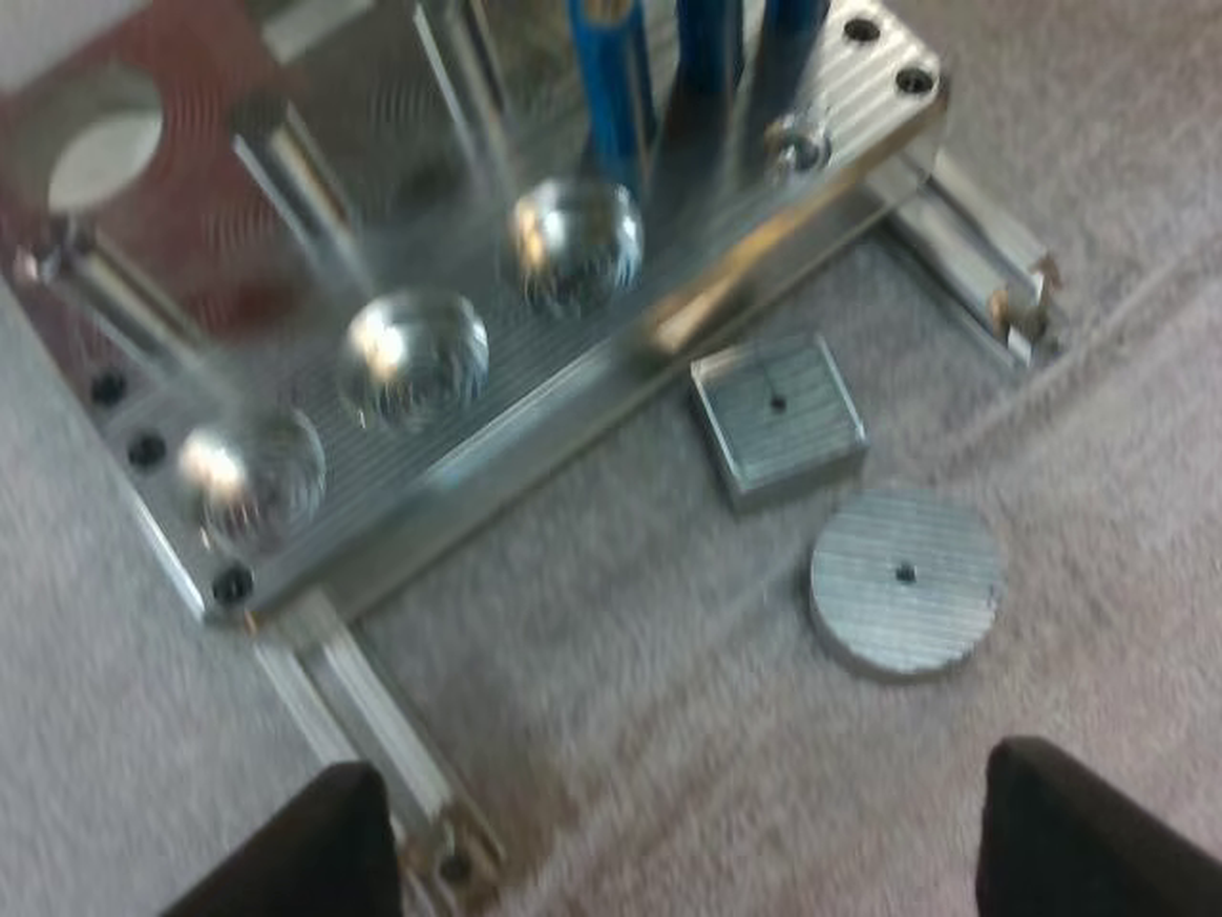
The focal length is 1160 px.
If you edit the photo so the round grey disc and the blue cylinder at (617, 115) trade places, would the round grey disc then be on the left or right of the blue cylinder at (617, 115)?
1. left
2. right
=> 1. left
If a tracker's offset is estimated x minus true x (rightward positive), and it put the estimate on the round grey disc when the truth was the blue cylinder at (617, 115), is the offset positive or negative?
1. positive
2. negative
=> 1. positive
